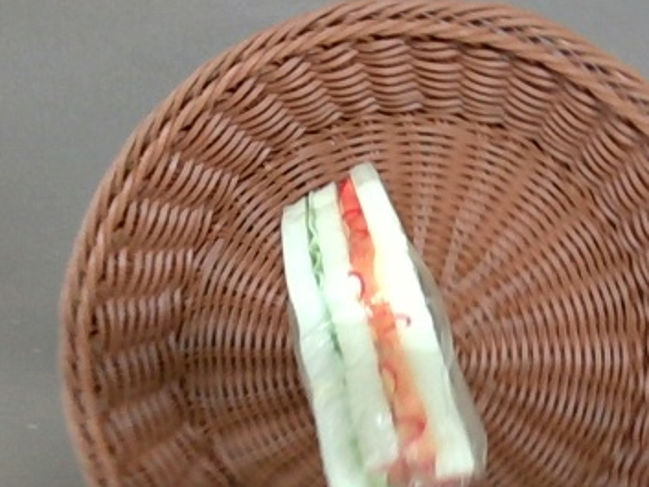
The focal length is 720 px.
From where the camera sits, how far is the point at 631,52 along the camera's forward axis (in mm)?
329

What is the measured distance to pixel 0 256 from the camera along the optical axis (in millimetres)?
366

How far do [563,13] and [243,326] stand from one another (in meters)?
0.209

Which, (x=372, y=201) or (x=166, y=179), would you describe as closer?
(x=372, y=201)

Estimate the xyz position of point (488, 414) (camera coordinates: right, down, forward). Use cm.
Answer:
(7.7, 8.0, 32.4)

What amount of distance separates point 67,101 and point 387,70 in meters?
0.157

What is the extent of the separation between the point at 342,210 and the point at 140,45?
143 mm

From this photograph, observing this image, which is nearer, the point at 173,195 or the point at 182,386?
the point at 173,195

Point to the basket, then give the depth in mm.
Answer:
(626,203), 303 mm

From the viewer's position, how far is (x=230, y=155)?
0.324 m

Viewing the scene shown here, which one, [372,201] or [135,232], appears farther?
[135,232]

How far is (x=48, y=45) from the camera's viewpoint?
1.187 feet

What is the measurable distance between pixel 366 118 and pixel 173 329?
0.436 ft

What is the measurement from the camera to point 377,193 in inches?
11.22

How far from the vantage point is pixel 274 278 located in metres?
0.339

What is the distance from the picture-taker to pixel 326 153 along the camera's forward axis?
0.334 meters

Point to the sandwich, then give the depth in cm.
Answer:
[374, 350], 24.2 cm

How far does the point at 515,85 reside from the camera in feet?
0.974

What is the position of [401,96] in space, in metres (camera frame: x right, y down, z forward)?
(0.034, -0.064, 0.319)
